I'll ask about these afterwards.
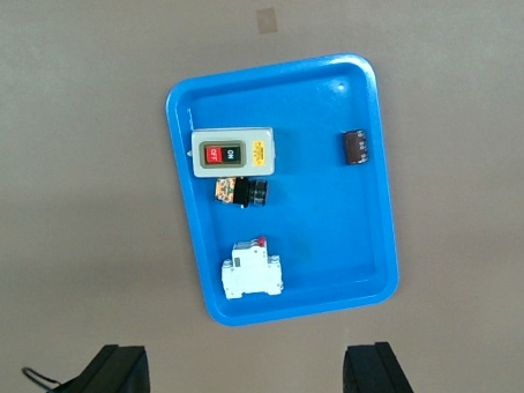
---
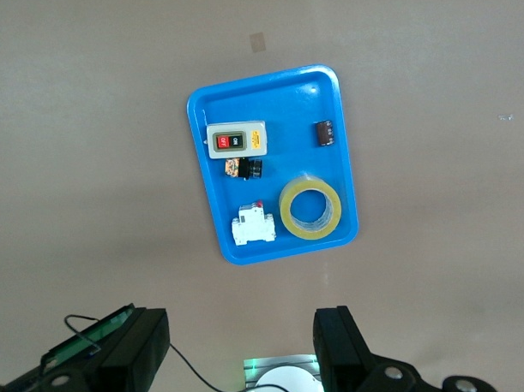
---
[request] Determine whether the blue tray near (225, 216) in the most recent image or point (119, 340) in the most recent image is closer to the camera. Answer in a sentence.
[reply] Weighing the blue tray near (225, 216) in the most recent image against point (119, 340) in the most recent image for camera distance, the nearer is point (119, 340) in the most recent image.
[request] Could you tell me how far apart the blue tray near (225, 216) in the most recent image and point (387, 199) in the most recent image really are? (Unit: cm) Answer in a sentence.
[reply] The direct distance between the blue tray near (225, 216) in the most recent image and point (387, 199) in the most recent image works out to 31.4 centimetres.
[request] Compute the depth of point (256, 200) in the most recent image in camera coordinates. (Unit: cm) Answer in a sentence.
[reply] The estimated depth of point (256, 200) in the most recent image from the camera is 63.7 centimetres.
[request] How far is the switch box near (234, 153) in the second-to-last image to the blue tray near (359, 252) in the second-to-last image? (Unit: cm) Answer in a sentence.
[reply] The segment joining the switch box near (234, 153) in the second-to-last image and the blue tray near (359, 252) in the second-to-last image has a length of 22.5 centimetres.
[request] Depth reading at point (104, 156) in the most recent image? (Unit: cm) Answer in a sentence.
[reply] The distance between the lens and point (104, 156) in the most recent image is 60.7 centimetres.
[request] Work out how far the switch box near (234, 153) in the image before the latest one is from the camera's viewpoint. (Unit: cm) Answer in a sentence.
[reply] The switch box near (234, 153) in the image before the latest one sits 54.2 centimetres from the camera.
